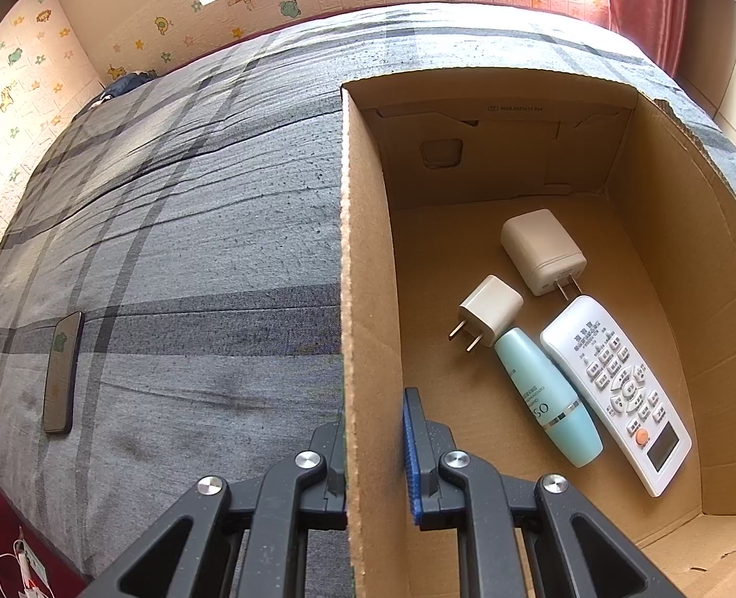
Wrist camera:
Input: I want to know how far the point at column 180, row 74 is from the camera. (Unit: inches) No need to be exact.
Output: about 24 inches
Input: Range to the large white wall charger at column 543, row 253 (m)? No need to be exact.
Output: about 0.18 meters
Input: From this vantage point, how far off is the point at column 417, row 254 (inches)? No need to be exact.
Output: about 9 inches
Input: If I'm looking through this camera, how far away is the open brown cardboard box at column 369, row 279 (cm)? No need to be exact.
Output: about 11 centimeters
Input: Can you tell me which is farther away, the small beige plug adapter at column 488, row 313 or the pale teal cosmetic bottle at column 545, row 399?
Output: the small beige plug adapter
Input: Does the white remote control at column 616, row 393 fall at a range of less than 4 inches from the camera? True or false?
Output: false
